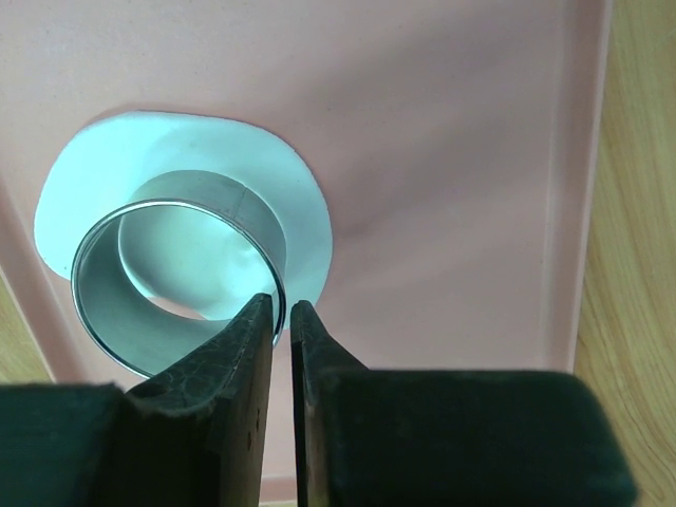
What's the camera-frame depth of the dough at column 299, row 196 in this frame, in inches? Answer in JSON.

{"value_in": 6.6}

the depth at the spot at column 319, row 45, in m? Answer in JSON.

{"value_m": 0.148}

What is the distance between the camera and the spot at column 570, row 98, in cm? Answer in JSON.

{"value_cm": 15.8}

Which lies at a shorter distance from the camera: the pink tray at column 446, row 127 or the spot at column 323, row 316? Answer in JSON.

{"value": "pink tray at column 446, row 127"}

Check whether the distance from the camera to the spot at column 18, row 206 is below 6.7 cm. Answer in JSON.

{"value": false}

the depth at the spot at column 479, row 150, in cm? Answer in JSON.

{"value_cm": 16.5}

